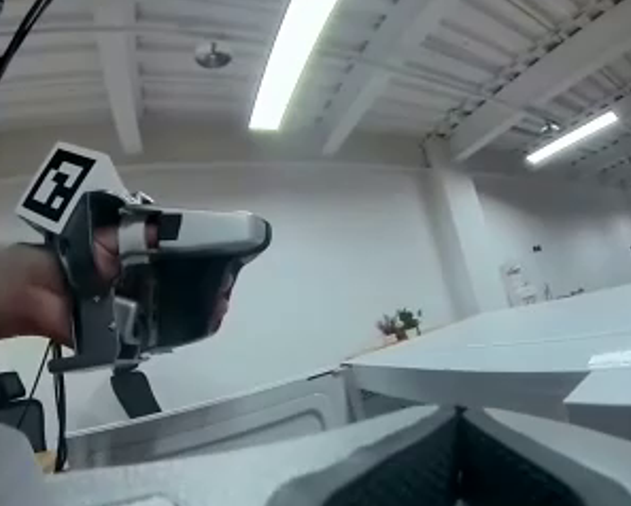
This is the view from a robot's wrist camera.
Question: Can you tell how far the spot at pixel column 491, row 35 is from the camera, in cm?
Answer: 195.0

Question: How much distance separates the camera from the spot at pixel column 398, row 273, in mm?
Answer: 3112

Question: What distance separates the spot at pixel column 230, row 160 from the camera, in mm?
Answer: 2915

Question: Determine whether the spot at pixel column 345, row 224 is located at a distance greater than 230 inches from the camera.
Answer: No

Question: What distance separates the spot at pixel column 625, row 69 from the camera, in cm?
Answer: 199.8

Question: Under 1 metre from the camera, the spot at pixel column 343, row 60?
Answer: No

